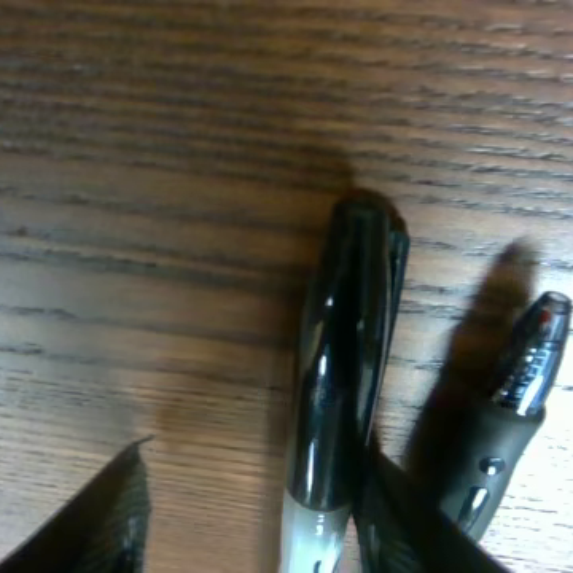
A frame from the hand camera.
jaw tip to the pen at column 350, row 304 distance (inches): 1.7
